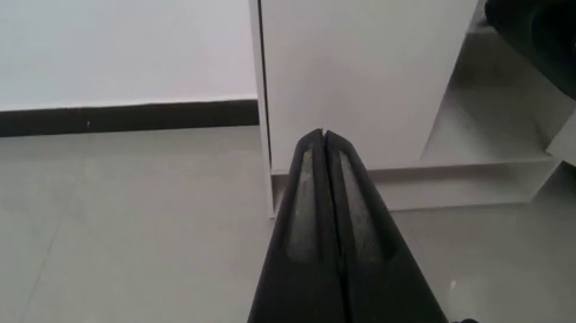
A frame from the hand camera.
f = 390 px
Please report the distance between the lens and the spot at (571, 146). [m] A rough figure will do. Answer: 0.54 metres.
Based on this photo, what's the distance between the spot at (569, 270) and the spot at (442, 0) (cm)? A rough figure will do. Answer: 52 centimetres.
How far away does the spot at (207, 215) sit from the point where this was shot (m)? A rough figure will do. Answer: 0.67 metres.
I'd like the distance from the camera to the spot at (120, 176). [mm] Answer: 710 millimetres.
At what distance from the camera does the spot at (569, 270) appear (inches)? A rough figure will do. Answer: 24 inches.
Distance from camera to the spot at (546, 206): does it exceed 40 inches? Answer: No.
